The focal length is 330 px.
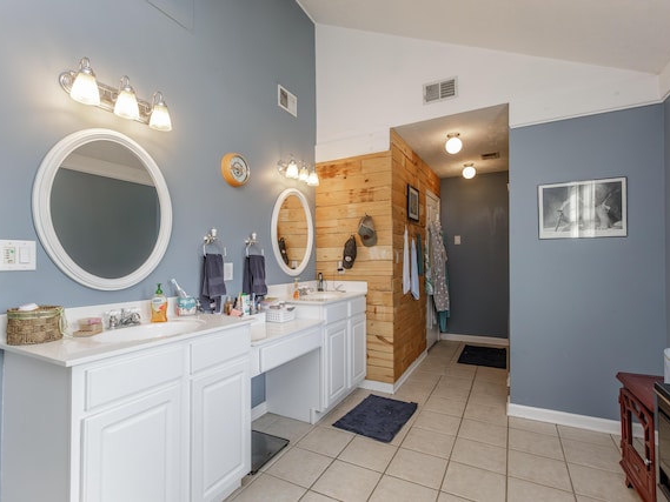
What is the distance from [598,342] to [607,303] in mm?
290

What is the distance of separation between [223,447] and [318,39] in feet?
12.6

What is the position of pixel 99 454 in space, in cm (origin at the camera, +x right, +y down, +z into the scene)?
(-84, 72, 116)

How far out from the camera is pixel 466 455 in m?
2.16

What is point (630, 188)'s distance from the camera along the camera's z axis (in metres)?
2.39

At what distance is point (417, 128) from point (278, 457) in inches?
116

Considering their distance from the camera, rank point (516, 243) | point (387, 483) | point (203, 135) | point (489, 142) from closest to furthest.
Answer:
point (387, 483), point (203, 135), point (516, 243), point (489, 142)

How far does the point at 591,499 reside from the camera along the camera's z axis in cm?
177

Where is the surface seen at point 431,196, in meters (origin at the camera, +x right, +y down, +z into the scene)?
(1.32, -0.75, 4.63)

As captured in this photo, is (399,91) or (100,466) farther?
(399,91)

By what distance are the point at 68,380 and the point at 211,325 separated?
0.64 m

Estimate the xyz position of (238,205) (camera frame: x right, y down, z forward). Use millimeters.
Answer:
(-738, -349, 2518)

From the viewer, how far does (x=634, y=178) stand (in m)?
2.39

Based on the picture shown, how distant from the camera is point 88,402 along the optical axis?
1138mm

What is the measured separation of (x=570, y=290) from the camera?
2.54 m

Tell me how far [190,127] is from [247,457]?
6.65 ft

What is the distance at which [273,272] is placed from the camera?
290cm

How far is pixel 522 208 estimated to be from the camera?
269 centimetres

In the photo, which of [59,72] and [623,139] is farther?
[623,139]

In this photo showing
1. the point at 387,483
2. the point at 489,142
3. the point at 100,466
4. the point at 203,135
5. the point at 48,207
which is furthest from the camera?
the point at 489,142

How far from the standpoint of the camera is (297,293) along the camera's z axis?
3016mm

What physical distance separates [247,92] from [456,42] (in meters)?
1.82

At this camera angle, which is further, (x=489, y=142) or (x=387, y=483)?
(x=489, y=142)
